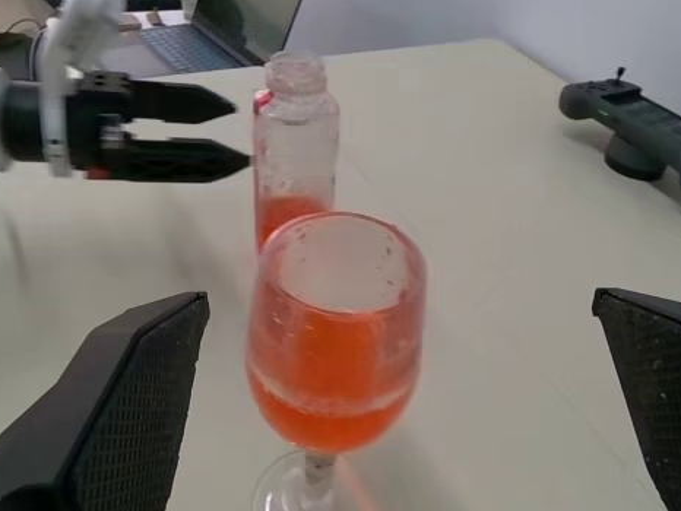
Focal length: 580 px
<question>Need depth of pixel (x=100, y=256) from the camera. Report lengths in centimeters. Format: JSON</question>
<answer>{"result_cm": 44.0}</answer>
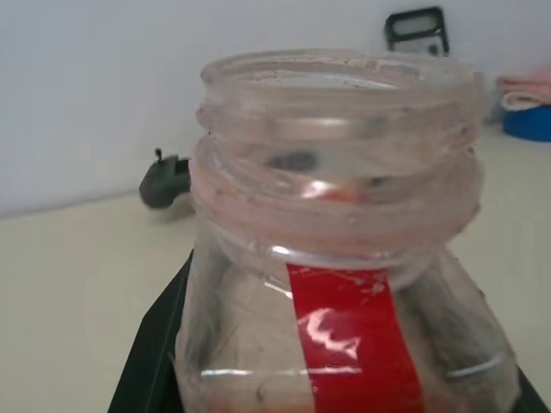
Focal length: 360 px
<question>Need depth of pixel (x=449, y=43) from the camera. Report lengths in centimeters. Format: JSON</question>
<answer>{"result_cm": 52.4}</answer>
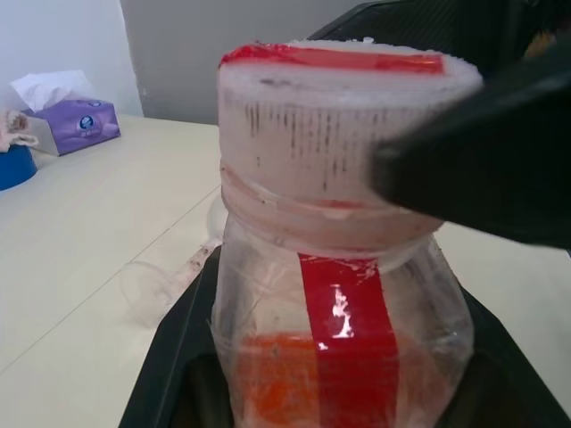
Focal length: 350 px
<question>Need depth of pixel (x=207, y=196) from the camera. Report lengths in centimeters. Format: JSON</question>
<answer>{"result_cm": 44.7}</answer>
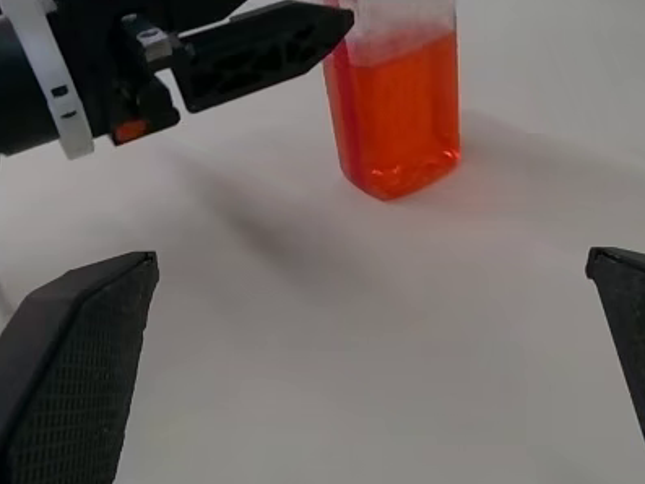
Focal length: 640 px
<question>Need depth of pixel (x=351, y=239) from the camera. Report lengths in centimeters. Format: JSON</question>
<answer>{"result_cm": 29.7}</answer>
